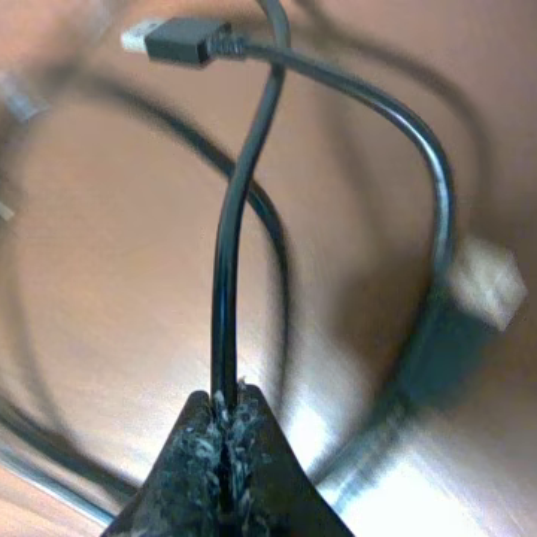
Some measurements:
Q1. Under 23 cm from my fingertips to the small white connector at pixel <134, 36>? (yes/no)
A1. yes

